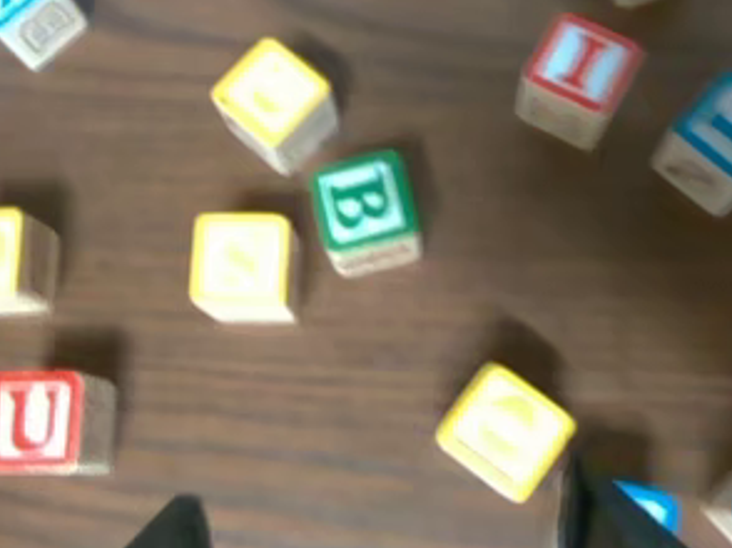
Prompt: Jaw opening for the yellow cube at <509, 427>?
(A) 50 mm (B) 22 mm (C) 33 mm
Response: C

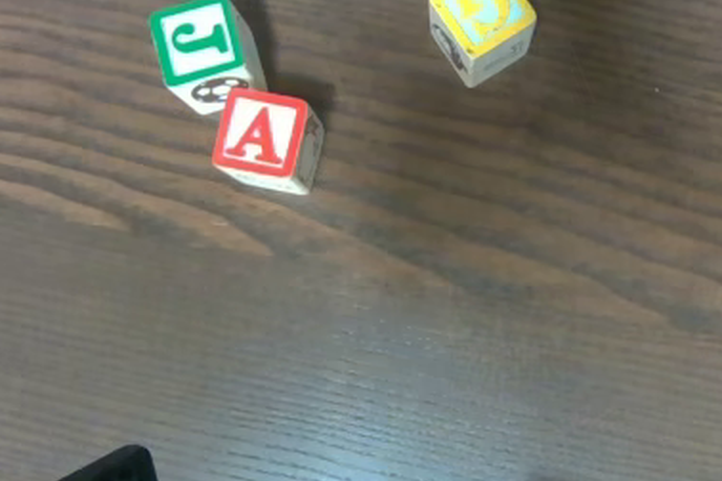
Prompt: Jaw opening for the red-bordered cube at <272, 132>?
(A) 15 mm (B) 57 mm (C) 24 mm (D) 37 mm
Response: D

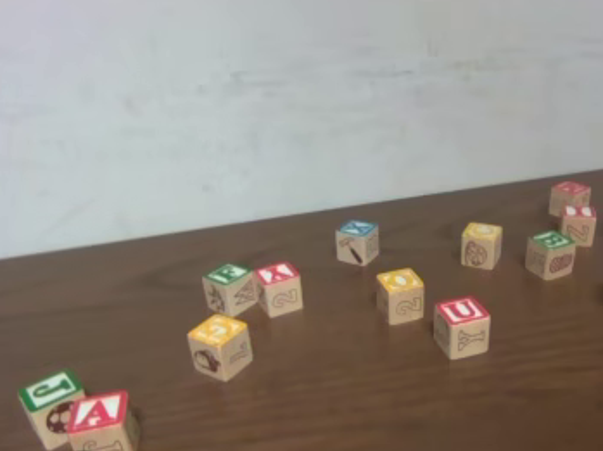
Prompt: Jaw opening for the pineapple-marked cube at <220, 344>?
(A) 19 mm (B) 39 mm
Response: B

